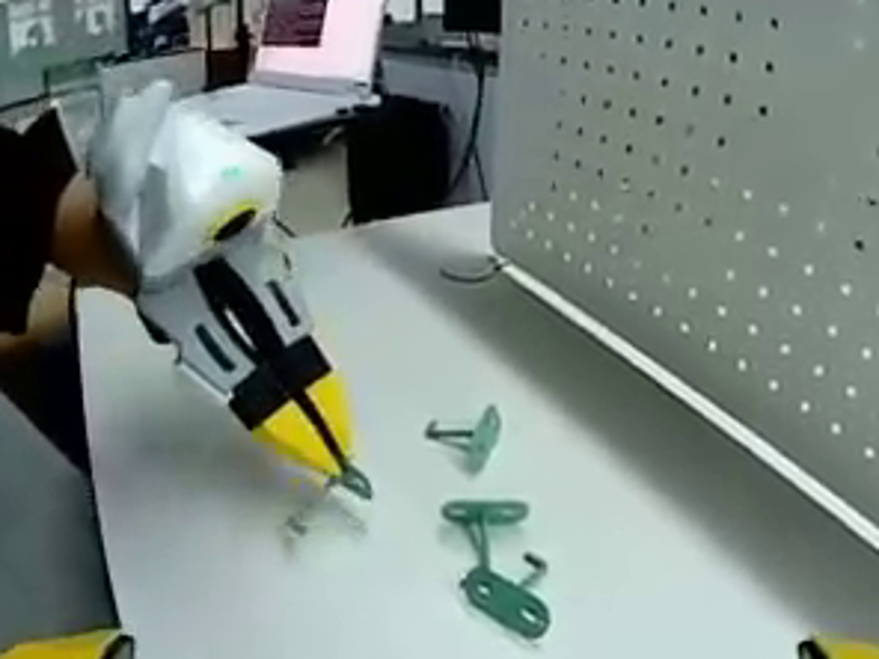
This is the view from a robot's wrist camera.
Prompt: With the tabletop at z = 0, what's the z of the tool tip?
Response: Around 5.2 inches.

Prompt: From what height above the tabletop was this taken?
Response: Around 9.7 inches.

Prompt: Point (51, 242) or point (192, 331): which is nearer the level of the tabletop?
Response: Point (192, 331).

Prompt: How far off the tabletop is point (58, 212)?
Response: Around 6.2 inches.

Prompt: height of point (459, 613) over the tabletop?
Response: Around 0.0 inches.

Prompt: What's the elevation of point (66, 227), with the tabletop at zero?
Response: Around 5.9 inches.

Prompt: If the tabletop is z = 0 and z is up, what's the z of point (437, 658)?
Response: Around 0.0 inches.

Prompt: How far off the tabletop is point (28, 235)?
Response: Around 5.9 inches.

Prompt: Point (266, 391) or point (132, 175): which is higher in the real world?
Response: Point (132, 175).

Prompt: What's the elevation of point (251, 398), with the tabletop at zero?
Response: Around 3.0 inches.

